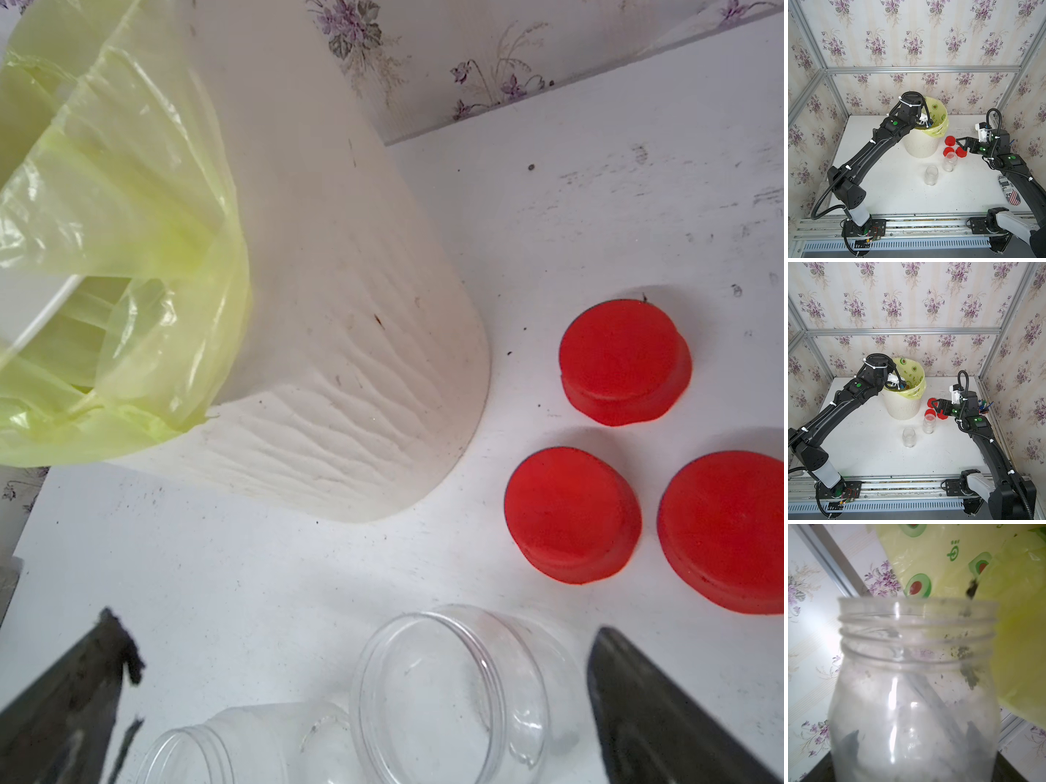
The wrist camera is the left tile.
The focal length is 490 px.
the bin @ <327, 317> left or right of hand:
left
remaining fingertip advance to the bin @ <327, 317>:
14 centimetres
